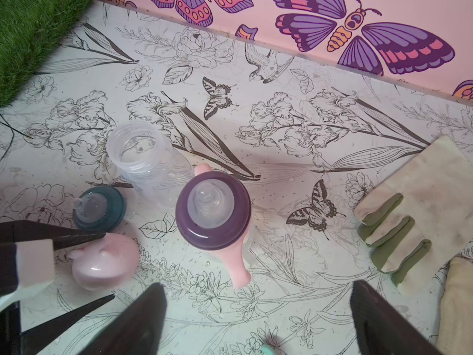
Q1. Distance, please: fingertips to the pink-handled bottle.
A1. 9.5 cm

